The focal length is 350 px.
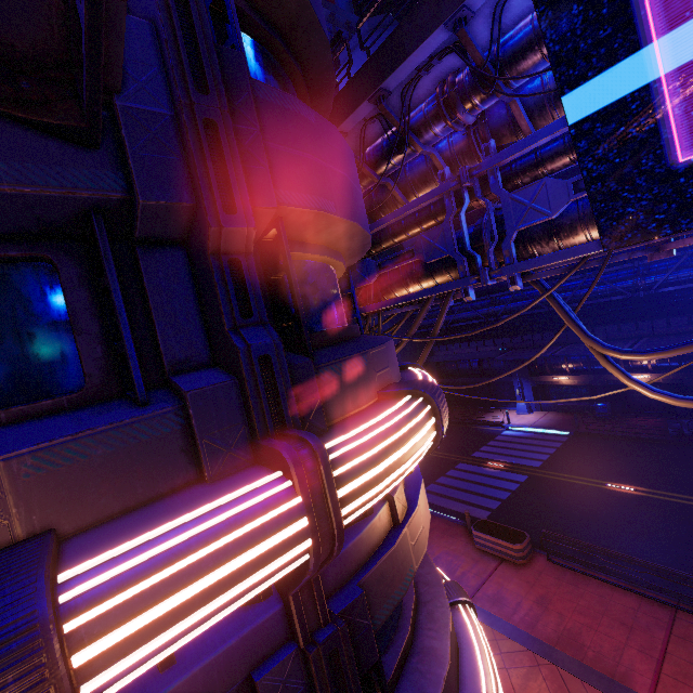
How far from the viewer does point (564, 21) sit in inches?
188

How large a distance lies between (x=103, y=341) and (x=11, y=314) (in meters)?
0.66

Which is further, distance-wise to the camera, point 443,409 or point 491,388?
point 491,388

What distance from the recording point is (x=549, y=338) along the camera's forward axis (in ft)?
91.7

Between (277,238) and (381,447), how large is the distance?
269 centimetres

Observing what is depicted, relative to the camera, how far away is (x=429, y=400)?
4.14 m

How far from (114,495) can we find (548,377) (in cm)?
3181

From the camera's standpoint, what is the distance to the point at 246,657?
2924 millimetres

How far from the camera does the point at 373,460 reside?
3.05 metres

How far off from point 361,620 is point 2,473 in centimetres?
332

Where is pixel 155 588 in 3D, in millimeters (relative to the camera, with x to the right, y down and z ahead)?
(-1041, 1318, 1887)

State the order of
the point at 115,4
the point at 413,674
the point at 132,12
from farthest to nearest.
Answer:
the point at 413,674
the point at 132,12
the point at 115,4

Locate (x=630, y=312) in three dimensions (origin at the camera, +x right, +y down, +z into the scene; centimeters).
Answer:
(2020, -242, 2462)

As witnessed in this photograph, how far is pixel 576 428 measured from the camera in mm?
24531

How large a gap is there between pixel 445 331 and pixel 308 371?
35189mm

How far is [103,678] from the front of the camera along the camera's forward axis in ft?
5.61

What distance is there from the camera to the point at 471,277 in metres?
7.71

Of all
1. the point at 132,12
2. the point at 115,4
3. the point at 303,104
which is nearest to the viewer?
the point at 115,4

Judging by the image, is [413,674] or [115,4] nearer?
[115,4]

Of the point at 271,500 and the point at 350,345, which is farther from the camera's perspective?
the point at 350,345

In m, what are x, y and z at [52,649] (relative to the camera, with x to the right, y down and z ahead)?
(-1.31, 1.35, 1.55)

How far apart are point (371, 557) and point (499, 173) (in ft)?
23.5

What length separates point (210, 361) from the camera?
3395 mm
